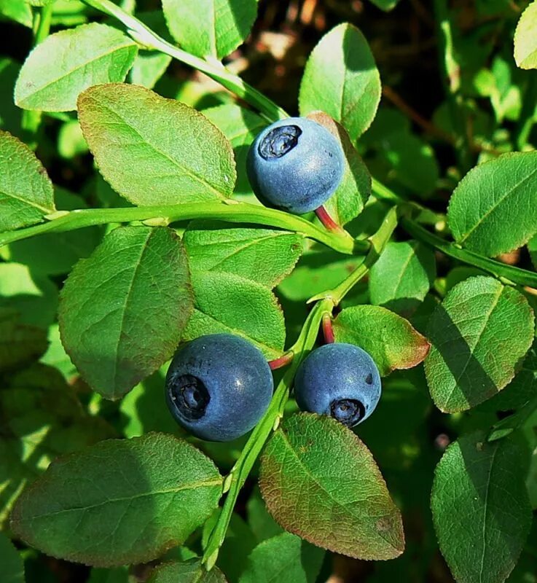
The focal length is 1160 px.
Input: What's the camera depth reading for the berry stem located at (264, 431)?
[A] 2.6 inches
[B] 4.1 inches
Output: B
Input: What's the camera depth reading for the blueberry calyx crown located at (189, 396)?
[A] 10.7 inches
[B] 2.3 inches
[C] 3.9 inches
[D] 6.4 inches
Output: C
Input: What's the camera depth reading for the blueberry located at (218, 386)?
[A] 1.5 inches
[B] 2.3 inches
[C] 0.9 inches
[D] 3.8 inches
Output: D
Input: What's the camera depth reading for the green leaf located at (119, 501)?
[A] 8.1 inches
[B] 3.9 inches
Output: B
